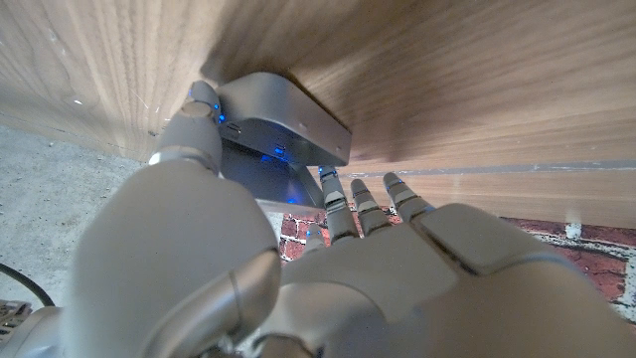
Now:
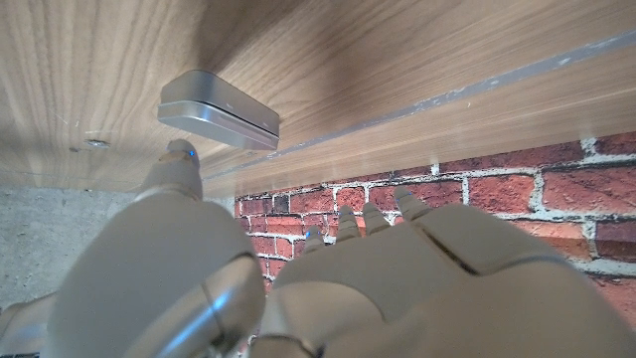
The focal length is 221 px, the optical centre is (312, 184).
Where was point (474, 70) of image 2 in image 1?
out of view
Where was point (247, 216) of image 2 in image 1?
[296, 219]
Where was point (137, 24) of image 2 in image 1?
out of view
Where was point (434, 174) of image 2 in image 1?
[571, 237]
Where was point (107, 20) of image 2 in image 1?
out of view
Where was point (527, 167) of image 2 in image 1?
out of view
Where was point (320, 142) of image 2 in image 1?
[434, 174]
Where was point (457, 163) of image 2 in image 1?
[619, 232]
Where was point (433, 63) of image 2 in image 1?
out of view
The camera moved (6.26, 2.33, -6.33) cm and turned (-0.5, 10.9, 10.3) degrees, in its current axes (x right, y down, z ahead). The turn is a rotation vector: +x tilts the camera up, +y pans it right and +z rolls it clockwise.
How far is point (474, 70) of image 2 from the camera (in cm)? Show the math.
Same point in image 1: out of view, so can't triangulate
Depth by eye: about 16.2 cm
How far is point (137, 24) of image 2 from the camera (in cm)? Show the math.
Same point in image 1: out of view, so can't triangulate
Depth by eye: about 11.7 cm
